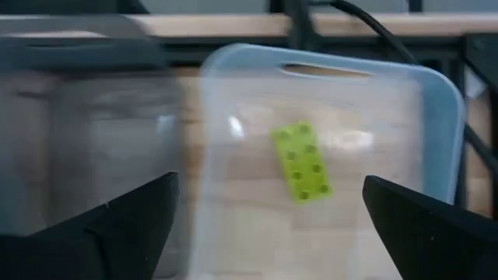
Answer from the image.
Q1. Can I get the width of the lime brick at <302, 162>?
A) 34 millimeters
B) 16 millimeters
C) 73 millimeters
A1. A

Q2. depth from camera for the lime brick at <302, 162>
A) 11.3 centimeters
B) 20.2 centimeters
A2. B

